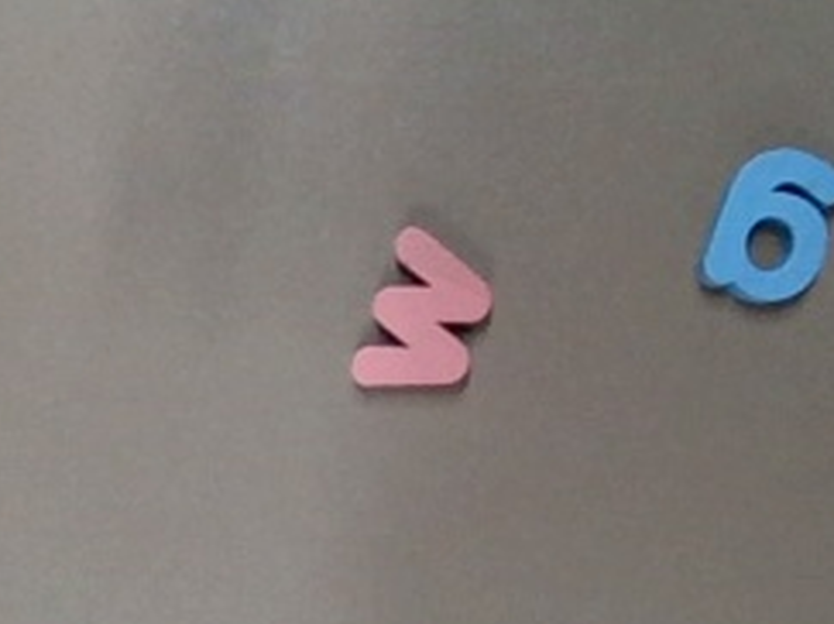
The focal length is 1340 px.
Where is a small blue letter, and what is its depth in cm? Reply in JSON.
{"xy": [791, 190], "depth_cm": 28.6}
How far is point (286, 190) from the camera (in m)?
0.299
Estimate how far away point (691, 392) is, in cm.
29.2
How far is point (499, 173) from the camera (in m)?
0.296
